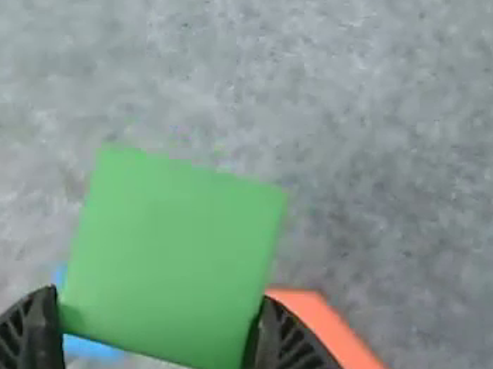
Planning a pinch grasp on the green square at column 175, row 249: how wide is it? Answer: Roughly 3.6 cm
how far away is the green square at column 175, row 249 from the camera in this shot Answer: Roughly 11.7 cm
